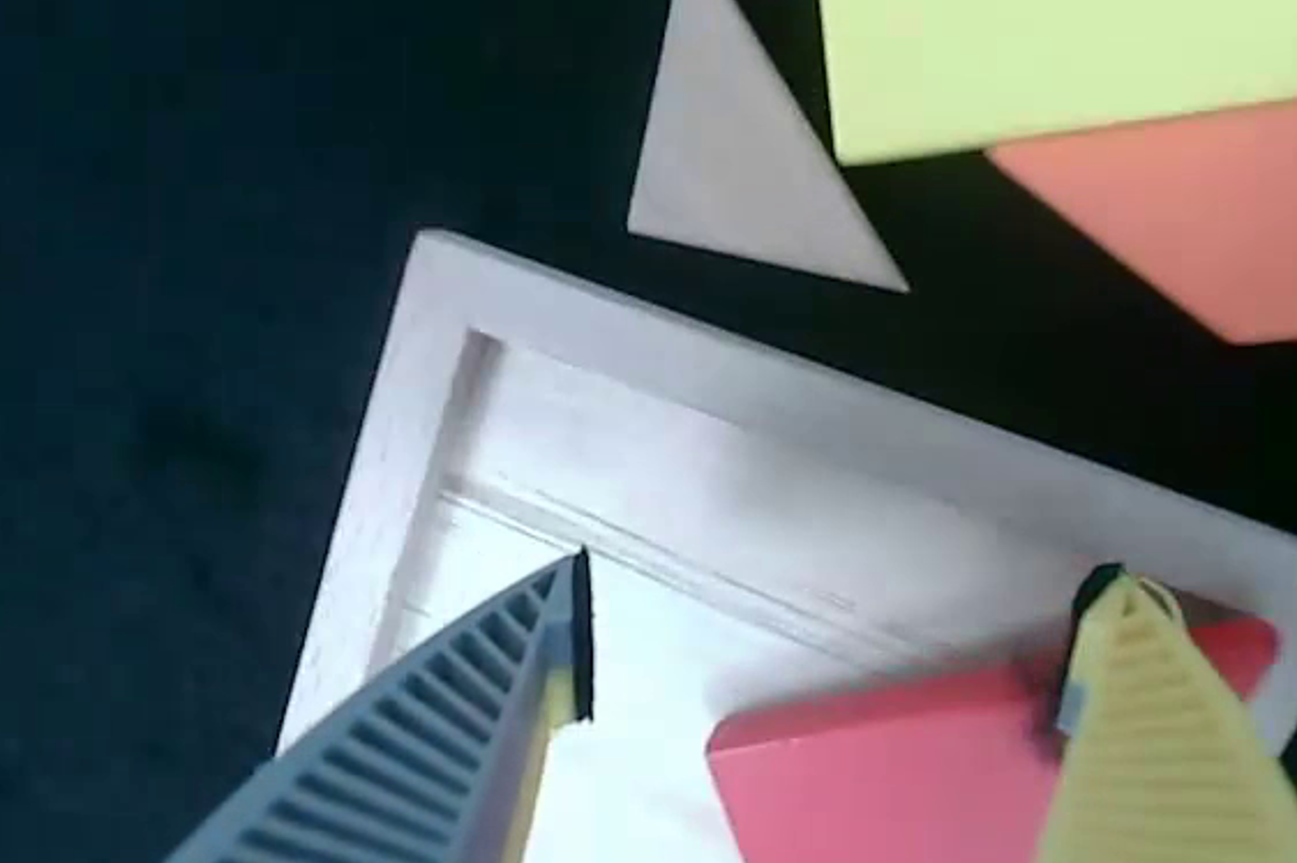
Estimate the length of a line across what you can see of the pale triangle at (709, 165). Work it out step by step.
Actual size ≈ 2.4 cm
Endpoints: (628, 215), (801, 109)
Size in the image = √((801 - 628)² + (215 - 109)²) = 203 px
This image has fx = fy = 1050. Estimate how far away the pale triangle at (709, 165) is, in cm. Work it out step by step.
Depth = focal length × actual size / size in the image = 1050 × 2.4 / 203 = 12.4 cm
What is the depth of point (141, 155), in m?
0.14
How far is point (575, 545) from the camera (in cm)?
13.8
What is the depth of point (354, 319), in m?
0.14
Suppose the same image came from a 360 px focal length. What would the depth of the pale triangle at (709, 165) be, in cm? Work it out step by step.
Depth = focal length × actual size / size in the image = 360 × 2.4 / 203 = 4.3 cm
